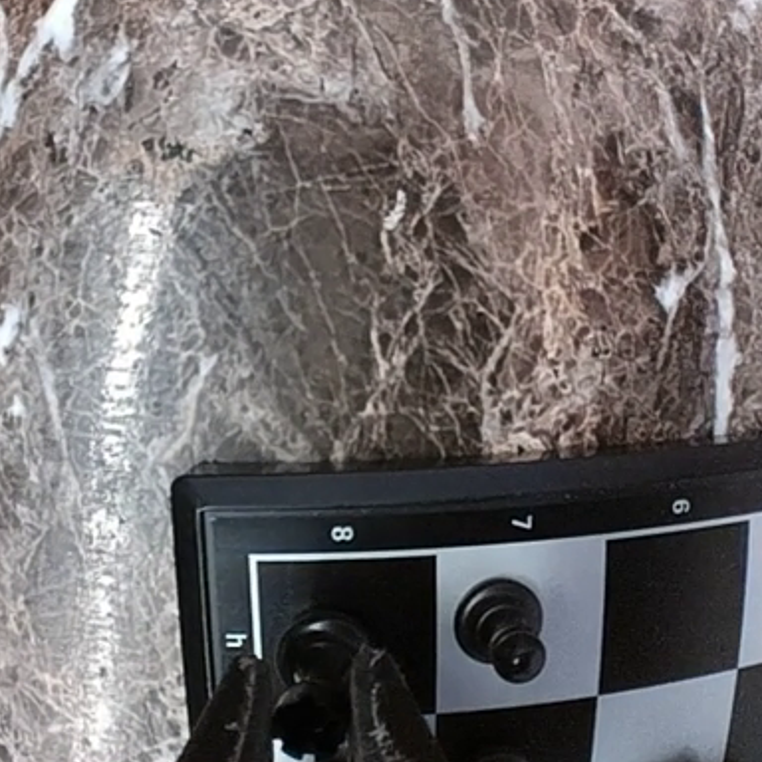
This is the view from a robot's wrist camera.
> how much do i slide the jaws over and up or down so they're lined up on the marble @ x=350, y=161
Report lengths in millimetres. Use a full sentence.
For the TCP to aim directly at the marble @ x=350, y=161, the required in-plane correction is 8 millimeters right and 61 millimeters up.
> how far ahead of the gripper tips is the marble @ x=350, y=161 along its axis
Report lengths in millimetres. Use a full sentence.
The marble @ x=350, y=161 lies ahead of the gripper tips, along the gripper axis, by 76 millimeters.
